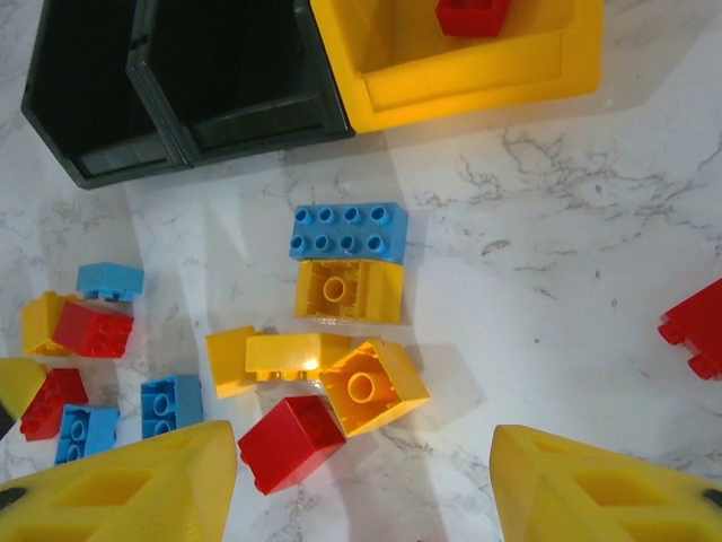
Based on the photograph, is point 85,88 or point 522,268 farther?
point 85,88

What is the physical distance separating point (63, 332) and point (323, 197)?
21.2cm

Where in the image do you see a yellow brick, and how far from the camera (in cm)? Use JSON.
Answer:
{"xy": [372, 386], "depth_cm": 19.4}

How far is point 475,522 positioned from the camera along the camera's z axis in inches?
7.99

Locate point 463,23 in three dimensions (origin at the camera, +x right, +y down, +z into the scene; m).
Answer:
(0.056, -0.137, 0.241)

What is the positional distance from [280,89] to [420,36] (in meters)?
0.102

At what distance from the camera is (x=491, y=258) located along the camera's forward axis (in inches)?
8.84

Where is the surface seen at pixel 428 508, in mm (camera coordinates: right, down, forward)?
(33, 113, 213)

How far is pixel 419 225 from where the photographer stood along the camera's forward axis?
0.246 m

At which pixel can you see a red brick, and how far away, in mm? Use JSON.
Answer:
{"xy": [290, 440], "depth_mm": 217}

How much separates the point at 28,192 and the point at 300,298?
365mm

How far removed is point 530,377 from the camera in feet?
0.673

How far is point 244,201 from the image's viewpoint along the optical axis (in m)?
0.307

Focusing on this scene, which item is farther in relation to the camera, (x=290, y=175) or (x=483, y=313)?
(x=290, y=175)

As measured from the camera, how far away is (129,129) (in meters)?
0.373

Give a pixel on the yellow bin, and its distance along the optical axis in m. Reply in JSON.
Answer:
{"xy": [451, 68], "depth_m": 0.208}

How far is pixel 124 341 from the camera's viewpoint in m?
0.327

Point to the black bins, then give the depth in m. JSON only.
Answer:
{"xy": [226, 68], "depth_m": 0.312}

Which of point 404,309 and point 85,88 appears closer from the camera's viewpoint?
point 404,309

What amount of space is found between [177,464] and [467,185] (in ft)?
0.669

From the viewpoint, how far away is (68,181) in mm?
409
